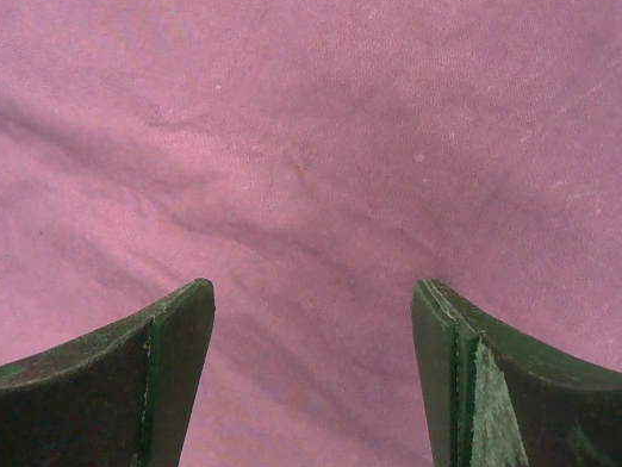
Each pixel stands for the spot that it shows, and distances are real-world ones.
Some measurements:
Euclidean the point at column 207, row 234–the point at column 341, row 281:
6.8cm
foreground pick, the point at column 210, row 325 vs the point at column 341, row 281:
the point at column 210, row 325
depth order the point at column 207, row 234 vs the point at column 41, row 385 - farther:
the point at column 207, row 234
camera range to the point at column 162, row 104:
22.4cm
the point at column 218, row 105 depth value:
21.8cm
the point at column 287, row 134 camera range:
21.2cm
distance the point at column 162, row 104 to the point at column 287, row 134:
6.3cm
